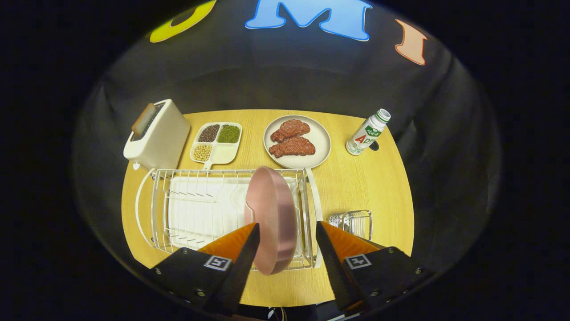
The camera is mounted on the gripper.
What is the true 3D distance from the spot at pixel column 325, row 201 to the wooden table located at column 374, row 187?
Options: 9.1 centimetres | 17.7 centimetres
17.7 centimetres
Give the depth of the wooden table located at column 374, row 187 relative to the camera.
Options: 70.9 centimetres | 40.3 centimetres
40.3 centimetres
The white bottle located at column 368, row 132: more than 60 centimetres from the lens or not?
Options: No | Yes
No
Depth reading at the spot at pixel column 221, row 131?
Options: 85.1 centimetres | 42.9 centimetres
42.9 centimetres
Is distance camera to the spot at pixel column 299, row 116 smaller than 94 centimetres?
Options: Yes | No
Yes
Please report the distance between the lens and the spot at pixel column 299, row 223.
Options: 65.4 centimetres | 129.8 centimetres | 33.0 centimetres
33.0 centimetres
